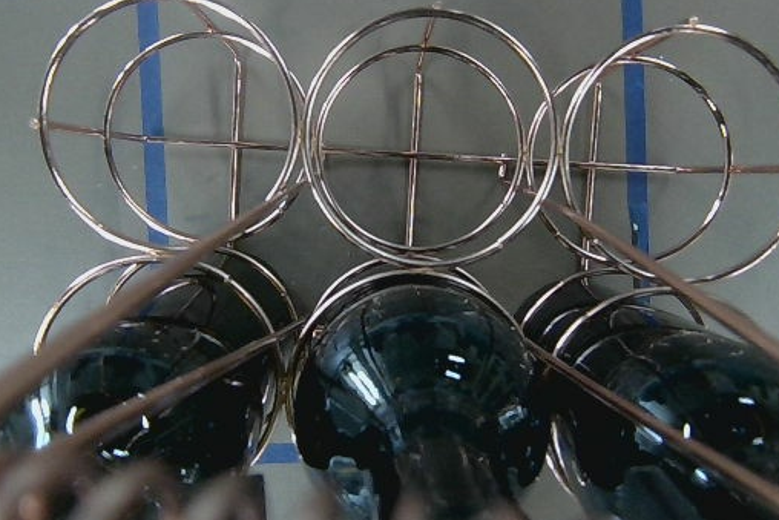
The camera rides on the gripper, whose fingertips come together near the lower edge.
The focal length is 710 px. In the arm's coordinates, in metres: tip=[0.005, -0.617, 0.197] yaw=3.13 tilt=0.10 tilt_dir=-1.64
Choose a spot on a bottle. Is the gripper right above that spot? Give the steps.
Bottle: at (417, 381)
Going straight down, the gripper lands at: (441, 498)
Offset right in the picture ≈ -0.004 m
Offset up in the picture ≈ 0.023 m
Picture right, in the arm's axes = (cos(yaw), sin(yaw)) = (cos(3.13), sin(3.13)) = (-1.000, 0.012)
Picture up, in the arm's axes = (-sin(yaw), cos(yaw)) = (-0.012, -1.000)
Move = offset right × picture right + offset up × picture up = -0.004 × (-1.000, 0.012) + 0.023 × (-0.012, -1.000) = (0.004, -0.023) m
Target = tip + move = (0.005, -0.617) + (0.004, -0.023) = (0.009, -0.640) m
Length of the move = √(0.004² + (-0.023)²) = 0.023 m
Lined up (within 0.02 m)? 0.023 ≥ 0.02, so no
